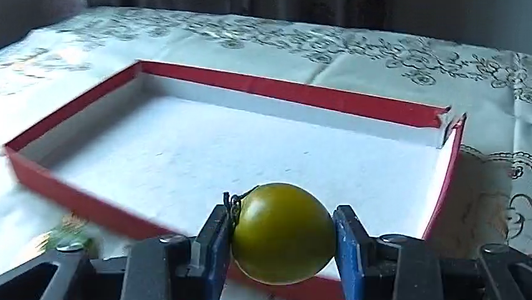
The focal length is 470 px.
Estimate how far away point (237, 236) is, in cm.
12.5
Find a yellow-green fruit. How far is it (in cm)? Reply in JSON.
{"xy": [284, 231], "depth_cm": 12.3}
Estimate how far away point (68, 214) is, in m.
0.311
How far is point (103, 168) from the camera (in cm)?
35.9
